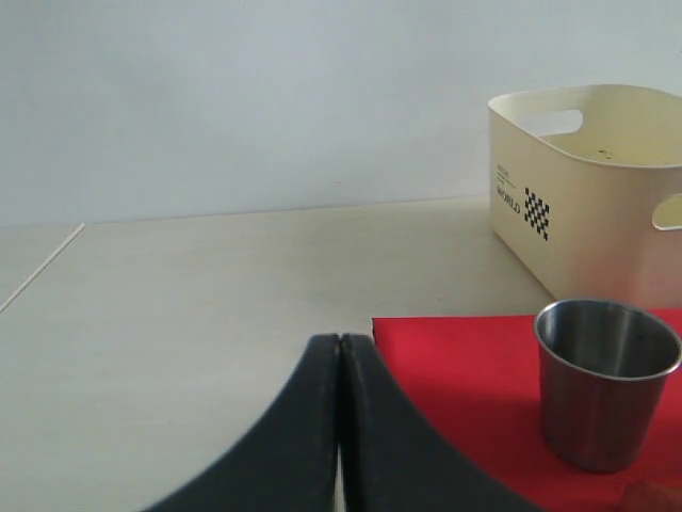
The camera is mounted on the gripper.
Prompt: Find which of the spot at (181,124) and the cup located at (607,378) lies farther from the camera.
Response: the spot at (181,124)

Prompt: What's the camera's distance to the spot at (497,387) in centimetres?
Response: 36.7 centimeters

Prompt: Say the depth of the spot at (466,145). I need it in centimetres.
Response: 64.8 centimeters

